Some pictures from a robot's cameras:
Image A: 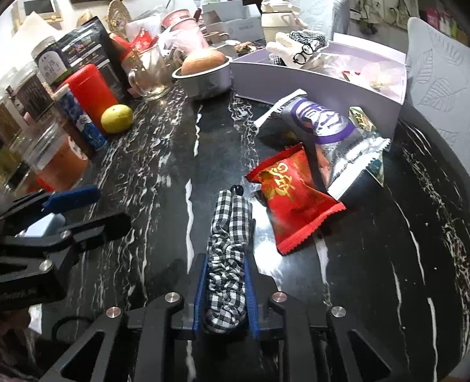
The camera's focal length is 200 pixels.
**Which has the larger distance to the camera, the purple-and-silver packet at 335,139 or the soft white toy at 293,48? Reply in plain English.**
The farther one is the soft white toy.

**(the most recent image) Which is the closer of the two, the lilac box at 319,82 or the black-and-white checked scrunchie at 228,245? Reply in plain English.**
The black-and-white checked scrunchie is closest.

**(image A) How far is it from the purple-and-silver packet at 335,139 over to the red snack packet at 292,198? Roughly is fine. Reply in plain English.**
~5cm

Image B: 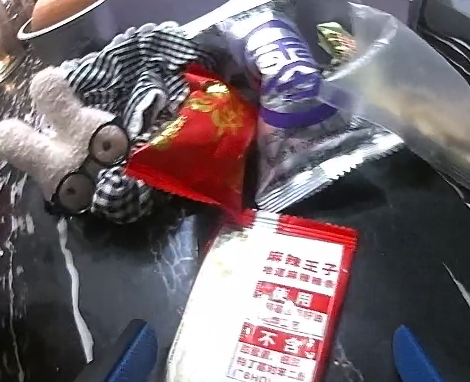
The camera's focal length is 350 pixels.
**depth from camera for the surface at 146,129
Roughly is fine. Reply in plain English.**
I'd say 16cm.

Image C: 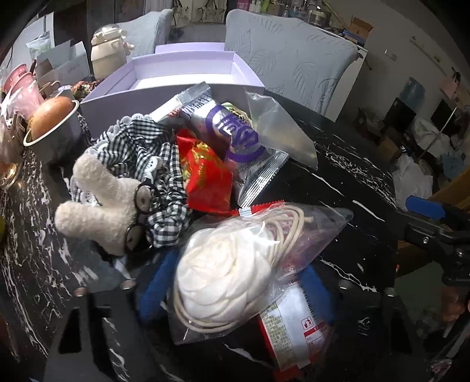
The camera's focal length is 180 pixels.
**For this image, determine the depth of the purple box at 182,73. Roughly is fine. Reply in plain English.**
Maybe 30cm.

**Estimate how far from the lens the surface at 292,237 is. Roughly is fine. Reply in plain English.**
About 10cm from the camera.

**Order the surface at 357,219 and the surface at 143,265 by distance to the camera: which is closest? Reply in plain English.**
The surface at 143,265 is closest.

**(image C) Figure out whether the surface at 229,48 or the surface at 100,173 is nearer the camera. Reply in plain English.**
I'd say the surface at 100,173.

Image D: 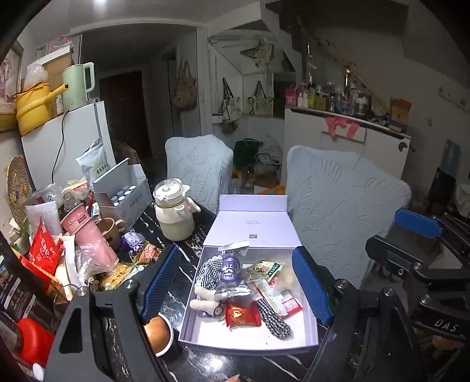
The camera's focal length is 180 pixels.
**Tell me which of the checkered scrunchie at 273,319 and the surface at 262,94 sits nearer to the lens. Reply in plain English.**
The checkered scrunchie at 273,319.

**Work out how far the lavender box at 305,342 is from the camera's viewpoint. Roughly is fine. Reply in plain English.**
I'd estimate 22cm.

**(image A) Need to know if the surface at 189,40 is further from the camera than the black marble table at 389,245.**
yes

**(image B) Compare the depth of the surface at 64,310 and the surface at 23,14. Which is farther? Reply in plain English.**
That's the surface at 23,14.

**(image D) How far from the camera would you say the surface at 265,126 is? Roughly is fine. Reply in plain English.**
210cm or so.

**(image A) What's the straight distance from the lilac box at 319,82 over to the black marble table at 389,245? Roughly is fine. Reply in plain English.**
Estimated: 16cm.

